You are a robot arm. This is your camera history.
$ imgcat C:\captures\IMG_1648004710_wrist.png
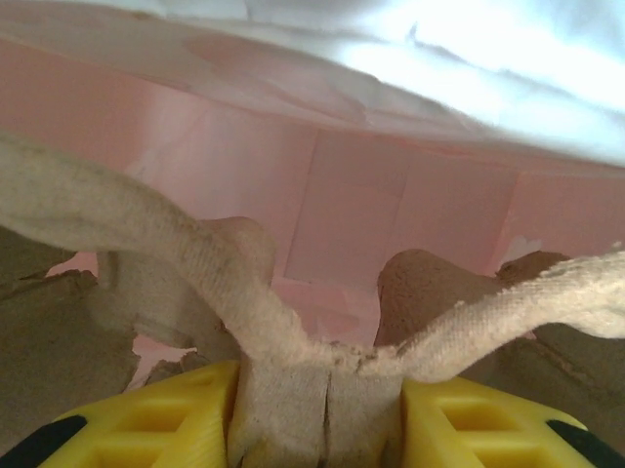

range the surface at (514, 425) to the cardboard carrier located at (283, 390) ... 4 cm.
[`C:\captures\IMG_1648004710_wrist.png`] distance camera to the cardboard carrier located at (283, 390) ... 6 cm.
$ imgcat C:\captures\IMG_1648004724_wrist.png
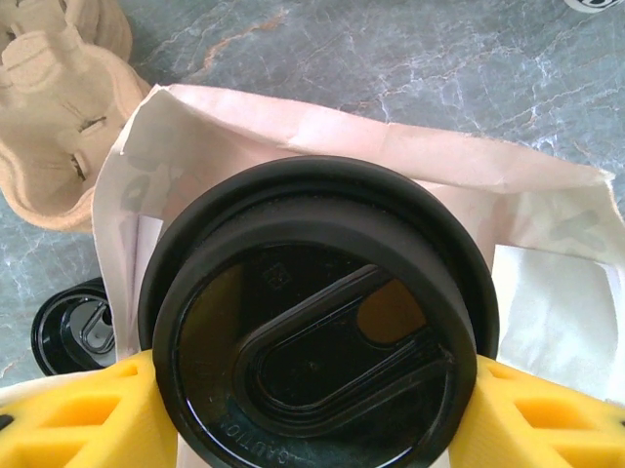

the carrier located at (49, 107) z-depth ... 25 cm.
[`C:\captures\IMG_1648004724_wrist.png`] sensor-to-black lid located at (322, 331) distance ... 8 cm.
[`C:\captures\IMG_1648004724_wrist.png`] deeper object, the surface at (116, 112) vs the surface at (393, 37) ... The surface at (393, 37).
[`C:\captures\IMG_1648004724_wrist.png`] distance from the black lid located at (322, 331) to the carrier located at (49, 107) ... 26 cm.
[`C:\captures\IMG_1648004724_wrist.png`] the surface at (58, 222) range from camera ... 23 cm.
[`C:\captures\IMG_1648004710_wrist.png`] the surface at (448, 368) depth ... 6 cm.
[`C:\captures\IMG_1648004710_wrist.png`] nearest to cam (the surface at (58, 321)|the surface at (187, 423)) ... The surface at (187, 423).
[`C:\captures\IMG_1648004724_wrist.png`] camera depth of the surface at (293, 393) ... 9 cm.
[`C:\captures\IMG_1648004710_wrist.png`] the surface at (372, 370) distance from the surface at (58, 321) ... 8 cm.
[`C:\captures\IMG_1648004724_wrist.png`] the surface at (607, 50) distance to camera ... 34 cm.
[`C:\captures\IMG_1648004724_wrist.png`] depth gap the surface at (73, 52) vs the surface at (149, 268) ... 15 cm.
